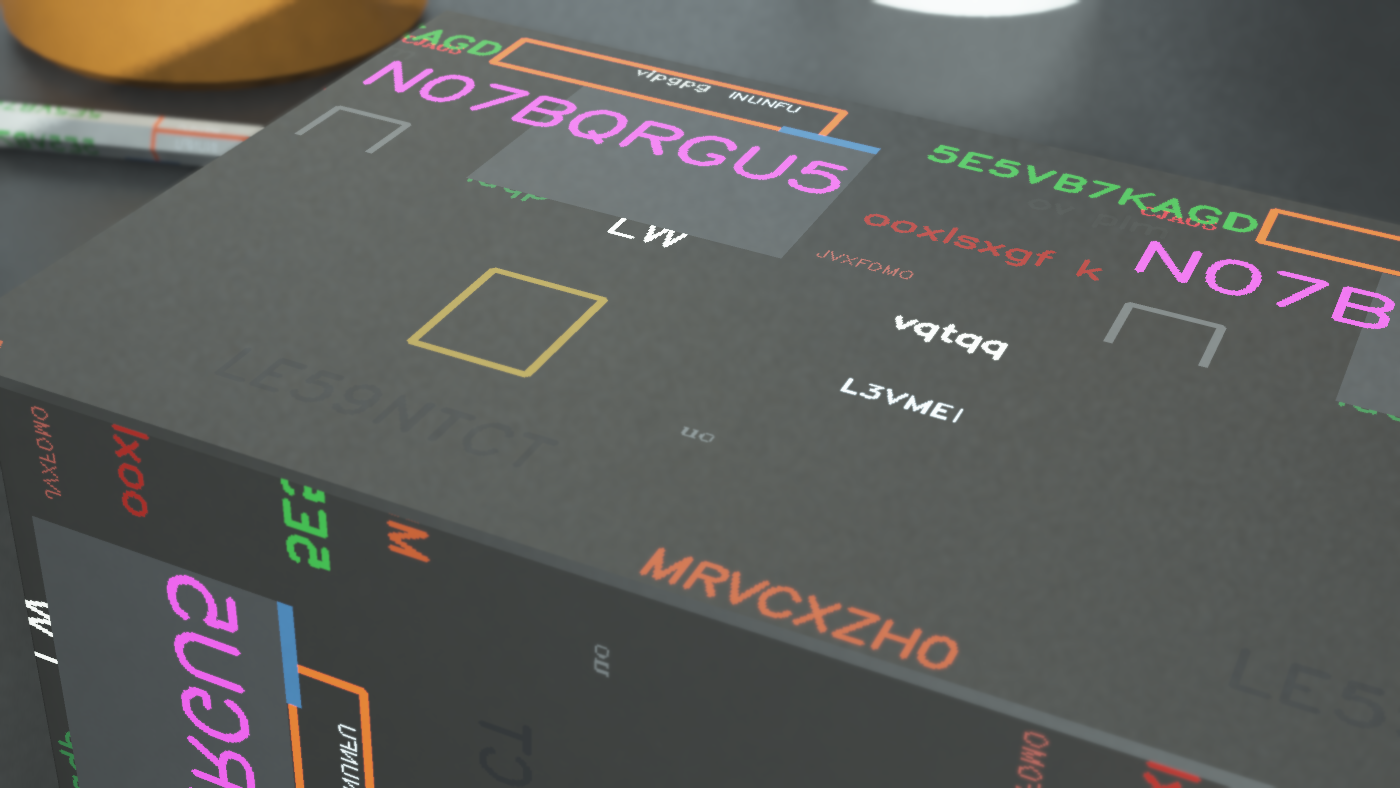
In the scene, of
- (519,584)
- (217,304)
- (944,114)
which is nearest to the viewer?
(519,584)

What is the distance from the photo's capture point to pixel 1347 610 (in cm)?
18.4

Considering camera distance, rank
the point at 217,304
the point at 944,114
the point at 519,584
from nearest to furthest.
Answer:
1. the point at 519,584
2. the point at 217,304
3. the point at 944,114

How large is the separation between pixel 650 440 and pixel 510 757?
3.5 cm

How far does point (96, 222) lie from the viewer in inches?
16.16

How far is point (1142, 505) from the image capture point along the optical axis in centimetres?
19.6

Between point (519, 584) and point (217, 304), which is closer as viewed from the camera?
point (519, 584)

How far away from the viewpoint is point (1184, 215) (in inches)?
9.76

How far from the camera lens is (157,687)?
22.1cm

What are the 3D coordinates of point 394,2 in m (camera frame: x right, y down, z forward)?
(-0.073, -0.093, 0.480)

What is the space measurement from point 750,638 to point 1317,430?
0.225 feet

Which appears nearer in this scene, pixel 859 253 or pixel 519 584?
pixel 519 584

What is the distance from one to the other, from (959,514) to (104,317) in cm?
9.5

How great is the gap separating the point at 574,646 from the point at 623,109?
0.099m

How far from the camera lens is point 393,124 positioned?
0.855ft

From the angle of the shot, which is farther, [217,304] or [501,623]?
[217,304]

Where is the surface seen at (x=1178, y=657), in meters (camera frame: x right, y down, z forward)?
(0.042, 0.023, 0.177)

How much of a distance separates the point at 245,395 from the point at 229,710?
0.118ft

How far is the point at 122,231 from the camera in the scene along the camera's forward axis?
0.234m

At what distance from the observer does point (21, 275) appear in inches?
15.41

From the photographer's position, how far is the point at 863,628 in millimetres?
179

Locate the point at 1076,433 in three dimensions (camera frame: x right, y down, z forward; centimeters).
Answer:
(3.8, 0.4, 20.6)
